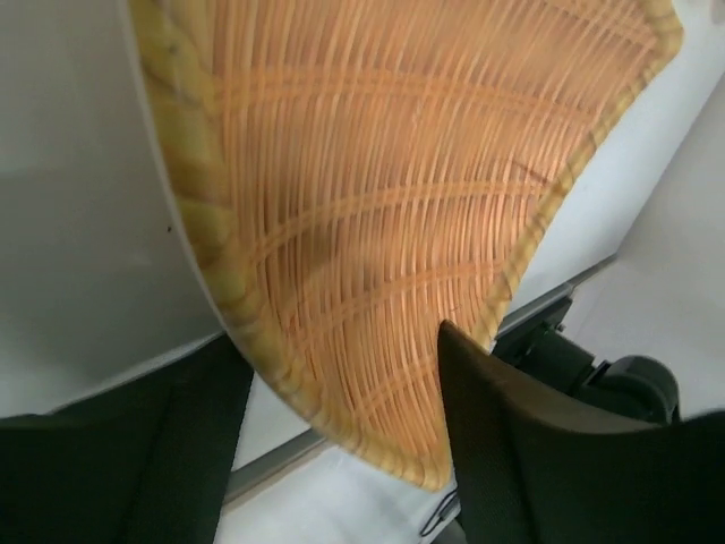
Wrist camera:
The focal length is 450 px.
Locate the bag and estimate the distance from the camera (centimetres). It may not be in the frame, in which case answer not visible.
not visible

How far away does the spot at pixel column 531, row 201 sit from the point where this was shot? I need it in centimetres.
About 21.1 centimetres

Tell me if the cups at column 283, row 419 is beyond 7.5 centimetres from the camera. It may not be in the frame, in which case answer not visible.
not visible

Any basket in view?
Yes

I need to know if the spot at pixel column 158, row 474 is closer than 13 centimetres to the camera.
Yes

